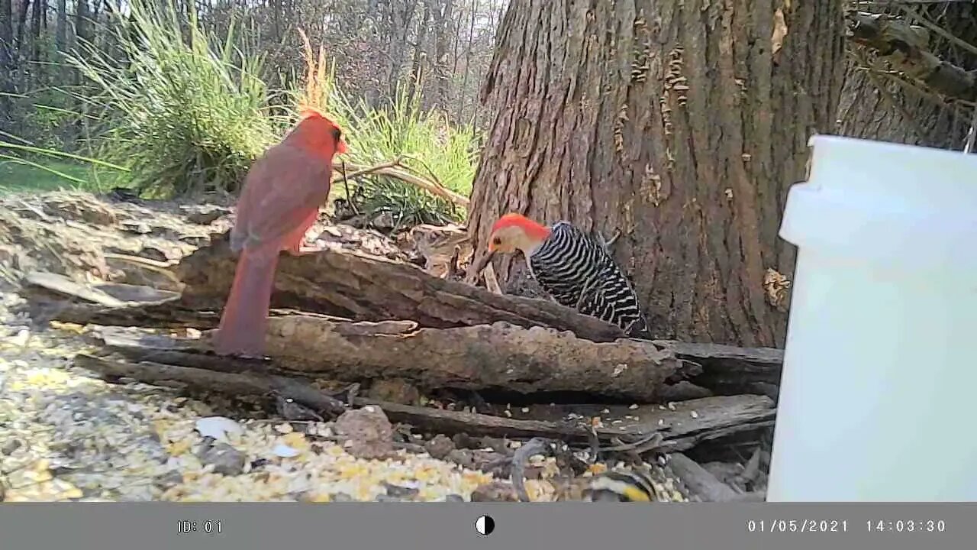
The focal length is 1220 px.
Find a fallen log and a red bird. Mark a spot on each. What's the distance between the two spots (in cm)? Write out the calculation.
Fallen log: at (683, 383), depth ≈ 99.0 cm
Red bird: at (275, 225), depth ≈ 94.4 cm
Offset in the image plane ≈ 34.5 cm
Depth offset = 99.0 - 94.4 = 4.6 cm
Distance = √(offset in the image plane² + depth offset²) = √(34.5² + 4.6²) = 34.8 cm
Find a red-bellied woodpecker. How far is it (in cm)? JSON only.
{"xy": [572, 270], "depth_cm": 100.6}
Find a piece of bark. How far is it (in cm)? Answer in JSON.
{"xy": [461, 423], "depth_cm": 93.8}
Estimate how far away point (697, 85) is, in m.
1.012
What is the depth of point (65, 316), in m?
0.941
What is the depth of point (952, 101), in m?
1.044
